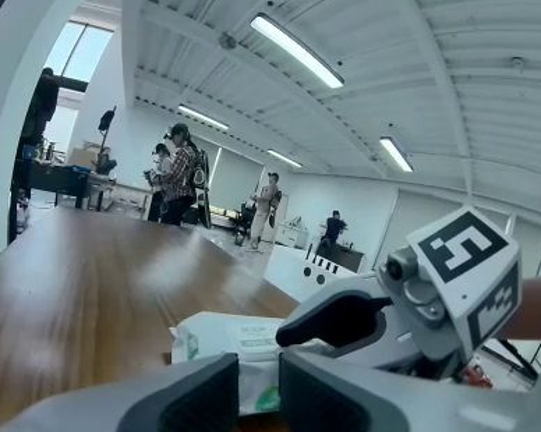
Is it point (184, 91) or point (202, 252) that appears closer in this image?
point (202, 252)

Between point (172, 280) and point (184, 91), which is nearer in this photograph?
point (172, 280)

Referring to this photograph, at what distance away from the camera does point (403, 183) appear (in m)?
4.38

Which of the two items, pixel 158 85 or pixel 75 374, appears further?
pixel 158 85

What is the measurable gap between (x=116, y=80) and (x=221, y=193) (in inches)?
155.35

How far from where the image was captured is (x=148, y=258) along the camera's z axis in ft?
1.42

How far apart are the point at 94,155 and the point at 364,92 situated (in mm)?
5545

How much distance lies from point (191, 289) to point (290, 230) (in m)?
4.95

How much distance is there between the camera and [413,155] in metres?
3.48

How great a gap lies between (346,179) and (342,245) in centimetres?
162.8

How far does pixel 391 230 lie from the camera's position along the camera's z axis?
14.436ft

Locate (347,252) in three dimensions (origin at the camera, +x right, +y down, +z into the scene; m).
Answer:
(1.786, 0.820, 4.687)

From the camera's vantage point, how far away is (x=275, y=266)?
2.71 meters

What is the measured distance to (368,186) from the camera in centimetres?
476.1

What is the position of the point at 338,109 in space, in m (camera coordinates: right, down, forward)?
(1.059, -1.676, 3.144)

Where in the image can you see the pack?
(233, 337)

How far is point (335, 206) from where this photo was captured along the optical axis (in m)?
5.10

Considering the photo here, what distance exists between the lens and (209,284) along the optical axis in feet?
1.34
